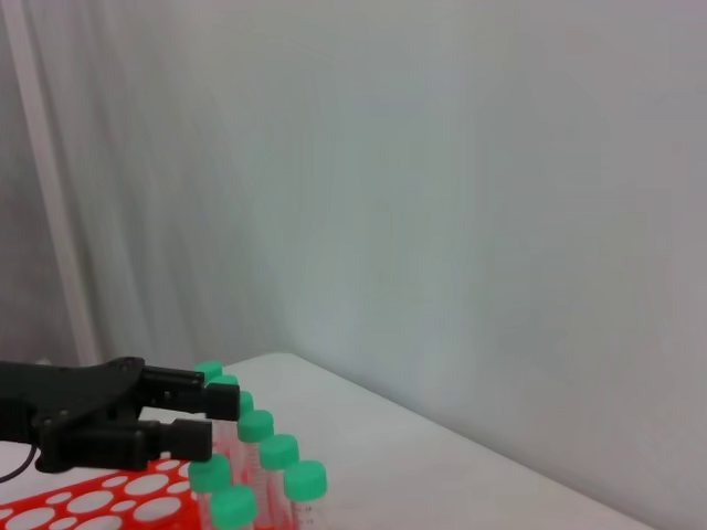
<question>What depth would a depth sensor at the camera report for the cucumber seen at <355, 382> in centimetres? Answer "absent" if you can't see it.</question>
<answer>absent</answer>
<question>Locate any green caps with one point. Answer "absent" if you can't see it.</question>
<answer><255, 424></answer>
